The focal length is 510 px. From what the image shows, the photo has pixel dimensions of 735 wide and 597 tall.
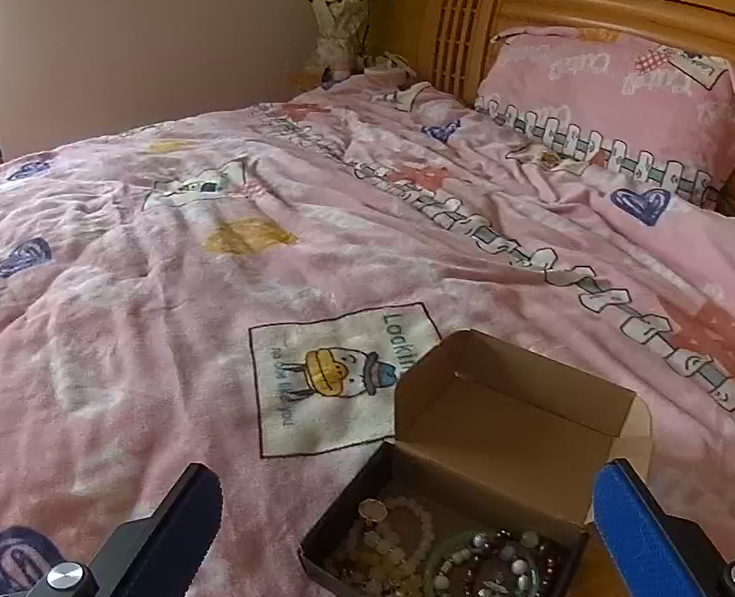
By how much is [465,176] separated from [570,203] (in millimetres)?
204

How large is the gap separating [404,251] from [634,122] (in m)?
0.617

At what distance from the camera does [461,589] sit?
0.273 metres

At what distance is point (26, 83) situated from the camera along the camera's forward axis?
1437 mm

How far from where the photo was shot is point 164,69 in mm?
1671

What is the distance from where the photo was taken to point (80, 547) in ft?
0.947

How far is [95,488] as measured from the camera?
327mm

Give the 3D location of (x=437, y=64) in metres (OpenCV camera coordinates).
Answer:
(0.213, -0.763, 1.526)

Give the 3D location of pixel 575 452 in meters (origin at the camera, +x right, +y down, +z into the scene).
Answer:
(0.147, 0.108, 0.329)

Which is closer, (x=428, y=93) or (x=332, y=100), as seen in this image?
(x=428, y=93)

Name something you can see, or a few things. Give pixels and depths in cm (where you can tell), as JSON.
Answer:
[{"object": "matching pink printed pillow", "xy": [616, 99], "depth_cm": 89.9}, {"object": "smooth green jade-like bangle", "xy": [491, 584]}]

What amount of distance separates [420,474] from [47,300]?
0.506 metres

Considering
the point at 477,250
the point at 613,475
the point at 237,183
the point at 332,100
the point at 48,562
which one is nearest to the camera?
the point at 613,475

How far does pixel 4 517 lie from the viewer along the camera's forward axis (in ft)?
0.960

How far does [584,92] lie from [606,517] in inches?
42.24

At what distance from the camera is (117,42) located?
5.054 ft

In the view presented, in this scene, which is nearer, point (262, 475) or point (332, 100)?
point (262, 475)

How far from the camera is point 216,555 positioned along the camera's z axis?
29.4 centimetres
